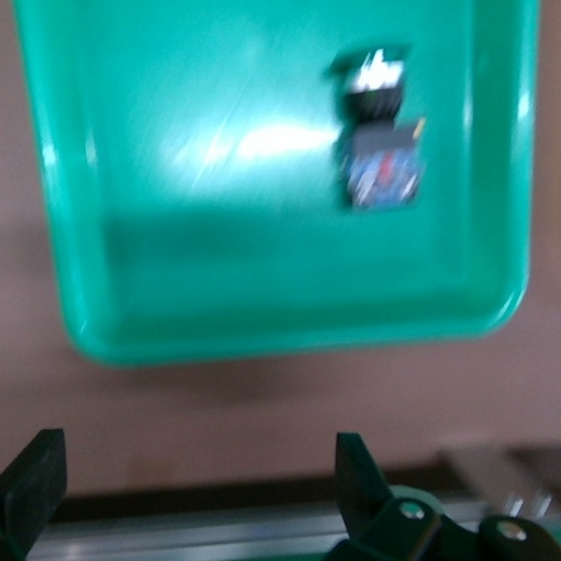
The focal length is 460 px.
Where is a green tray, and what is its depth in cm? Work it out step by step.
Location: (79, 288)
Edge pixels: (42, 178), (531, 178)
Size in the image = 531 - 42 = 489 px
Physical size ≈ 25.3 cm
Depth = focal length · physical size / size in the image = 460 · 25.3 / 489 = 23.8 cm
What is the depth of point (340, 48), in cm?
24.6
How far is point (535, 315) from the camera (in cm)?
27.4
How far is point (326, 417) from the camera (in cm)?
28.7
